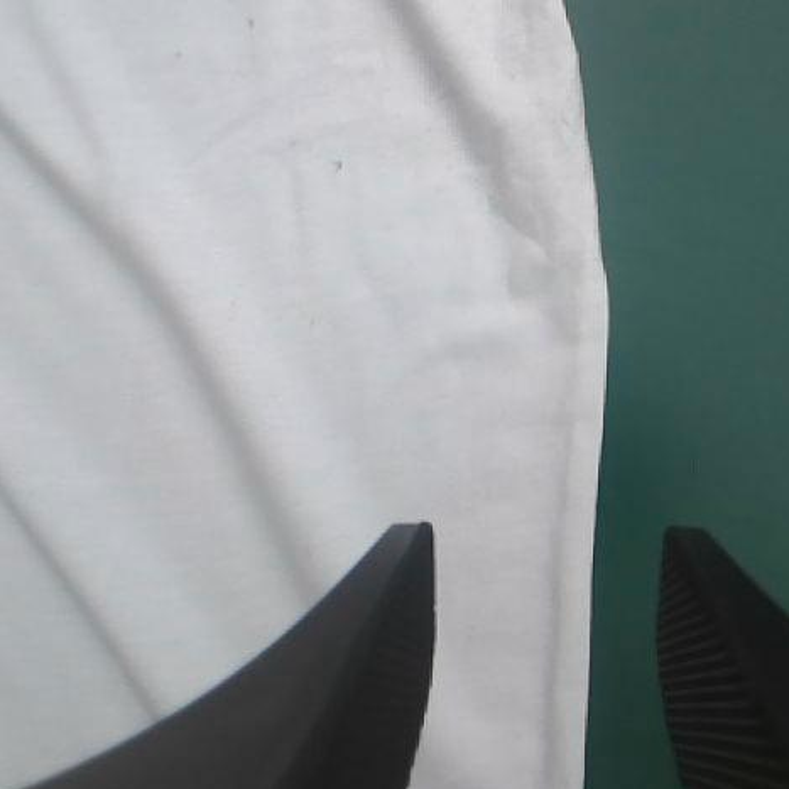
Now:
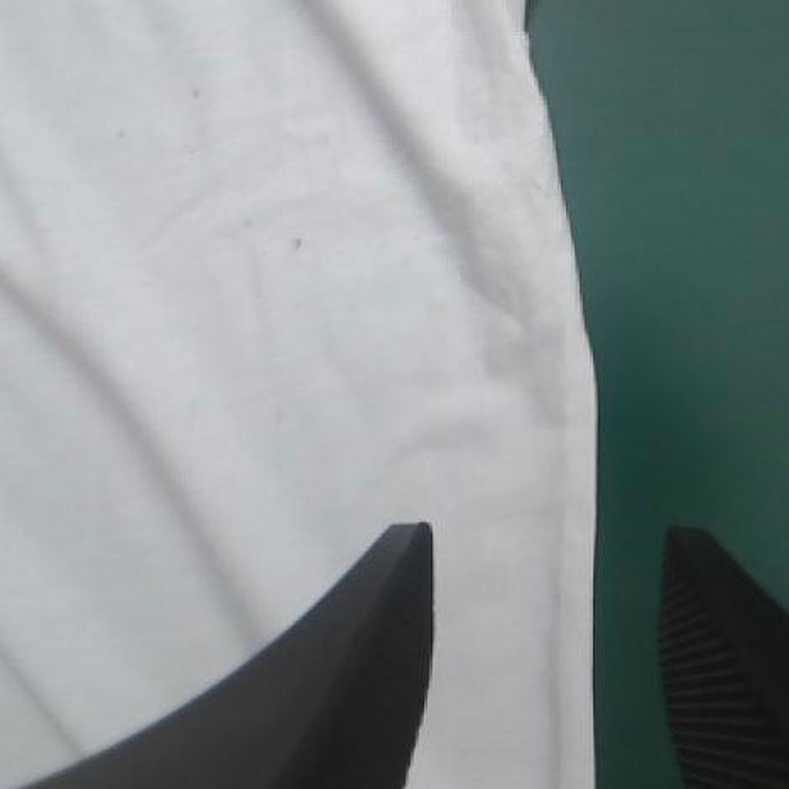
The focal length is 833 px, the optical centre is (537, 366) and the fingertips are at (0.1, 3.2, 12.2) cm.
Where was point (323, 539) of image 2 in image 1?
[350, 436]
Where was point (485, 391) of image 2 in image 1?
[507, 309]
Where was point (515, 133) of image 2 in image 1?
[548, 74]
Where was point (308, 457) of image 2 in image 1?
[339, 359]
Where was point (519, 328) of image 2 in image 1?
[542, 252]
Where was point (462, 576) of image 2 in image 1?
[477, 477]
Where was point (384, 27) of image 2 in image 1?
out of view
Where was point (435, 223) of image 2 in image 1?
[467, 154]
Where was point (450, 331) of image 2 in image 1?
[476, 254]
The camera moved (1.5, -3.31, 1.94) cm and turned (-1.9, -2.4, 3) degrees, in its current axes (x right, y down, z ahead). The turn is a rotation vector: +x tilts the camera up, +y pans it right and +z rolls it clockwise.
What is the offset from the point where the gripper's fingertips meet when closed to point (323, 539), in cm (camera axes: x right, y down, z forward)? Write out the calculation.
Same point in image 1: (350, 436)
Lens distortion: small
With the camera's turn undone = (350, 436) rotated by (1.9, 2.4, -3) degrees = (390, 416)
Parallax in y = 416 - 539 = -123 px
Pixels from centre = 416 - 366 = 50 px
Depth = (focal length * move down - pixels from centre * move ahead) / parallax = (833 * (-3.31) - 50 * 1.94) / (-123) = (-2757.23 - 97) / (-123) = -2854.23 / (-123) = 23.2 cm
Right of the camera = (x - centre x) * depth / focal length = (323 - 537) * 23.2 / 833 = -6.0 cm
Down from the camera = (y - centre y) * depth / focal length = (539 - 366) * 23.2 / 833 = 4.8 cm
From the fingertips = (right, down, depth) - fingertips = (-6.0, 4.8, 23.2) - (0.1, 3.2, 12.2) = (-6.1, 1.6, 11.0) cm
Between the fingers? no
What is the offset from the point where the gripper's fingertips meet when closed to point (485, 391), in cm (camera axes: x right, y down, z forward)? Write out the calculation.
Same point in image 1: (507, 309)
Lens distortion: small
With the camera's turn undone = (507, 309) rotated by (1.9, 2.4, -3) degrees = (538, 282)
Parallax in y = 282 - 391 = -109 px
Pixels from centre = 282 - 366 = -84 px
Depth = (focal length * move down - pixels from centre * move ahead) / parallax = (833 * (-3.31) - (-84) * 1.94) / (-109) = (-2757.23 - (-162.96)) / (-109) = -2594.27 / (-109) = 23.8 cm
Right of the camera = (x - centre x) * depth / focal length = (485 - 537) * 23.8 / 833 = -1.5 cm
Down from the camera = (y - centre y) * depth / focal length = (391 - 366) * 23.8 / 833 = 0.7 cm
From the fingertips = (right, down, depth) - fingertips = (-1.5, 0.7, 23.8) - (0.1, 3.2, 12.2) = (-1.6, -2.5, 11.6) cm
Between the fingers? no
